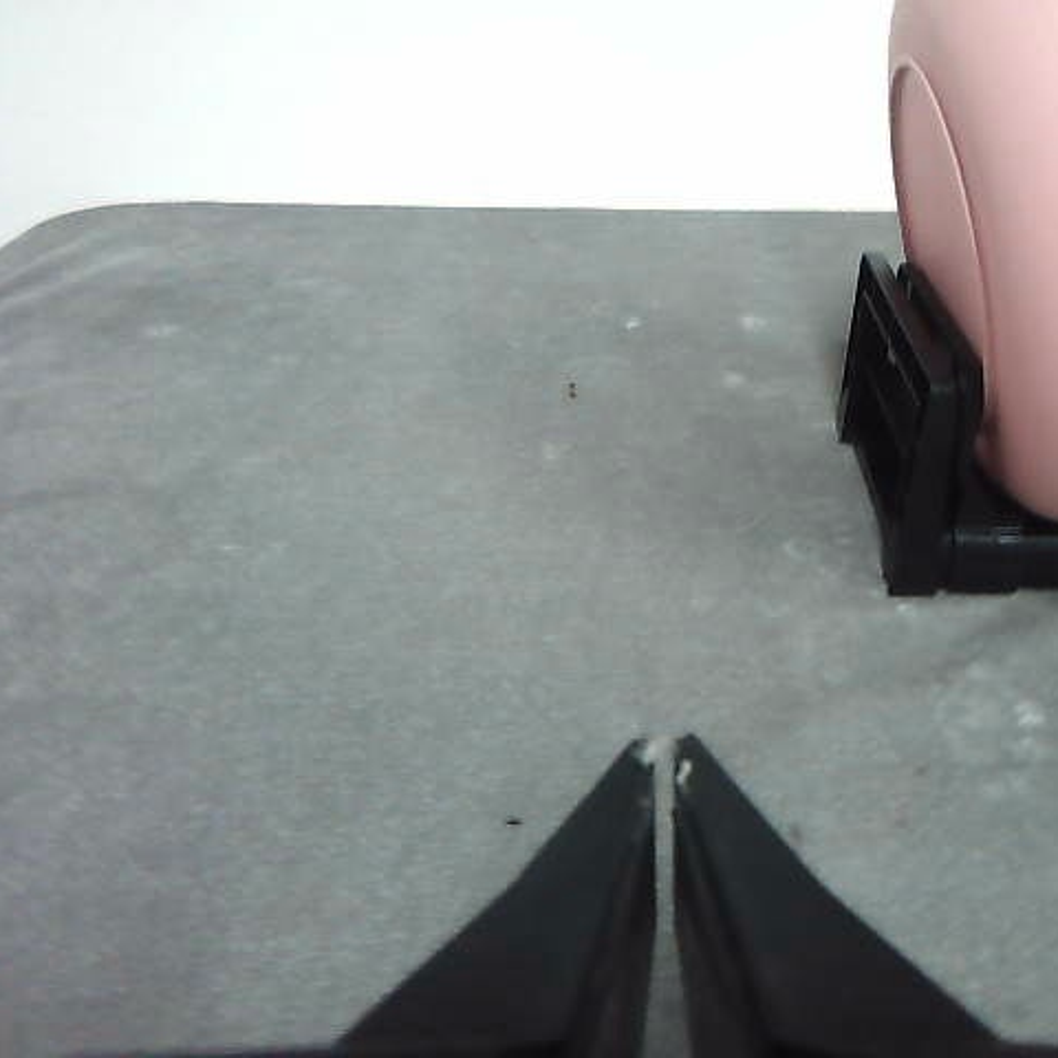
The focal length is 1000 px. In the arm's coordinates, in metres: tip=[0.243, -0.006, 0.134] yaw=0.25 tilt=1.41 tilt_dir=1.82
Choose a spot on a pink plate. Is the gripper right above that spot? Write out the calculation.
Pink plate: at (1028, 245)
Spot straight below the gripper: below the image
Gap right in the image ≈ 0.091 m
Gap up in the image ≈ 0.166 m
Image right, in the arm's axes = (cos(yaw), sin(yaw)) = (cos(0.25), sin(0.25)) = (0.969, 0.247)
Image up, in the arm's axes = (-sin(yaw), cos(yaw)) = (-0.247, 0.969)
Move = gap right × image right + gap up × image up = 0.091 × (0.969, 0.247) + 0.166 × (-0.247, 0.969) = (0.047, 0.183) m
New position = tip + move = (0.243, -0.006) + (0.047, 0.183) = (0.290, 0.177) m
Length of the move = √(0.047² + 0.183²) = 0.189 m
Lined up (within 0.02 m)? 0.189 ≥ 0.02, so no
